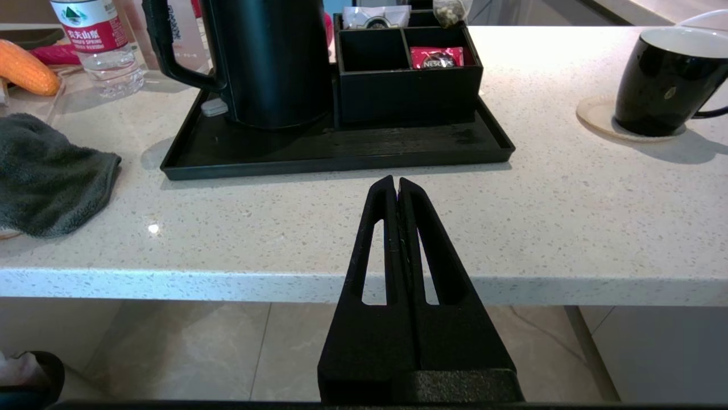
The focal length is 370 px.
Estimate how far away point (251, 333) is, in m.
1.18
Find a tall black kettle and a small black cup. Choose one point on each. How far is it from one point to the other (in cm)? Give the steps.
Tall black kettle: pixel (267, 62), depth ≈ 38.4 cm
Small black cup: pixel (660, 80), depth ≈ 37.6 cm
Gap across the image ≈ 40.8 cm
Depth gap = 38.4 − 37.6 = 0.8 cm
Total distance = √(gap across the image² + depth gap²) = √(40.8² + 0.8²) = 40.8 cm
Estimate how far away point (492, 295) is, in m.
0.30
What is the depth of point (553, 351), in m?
1.10
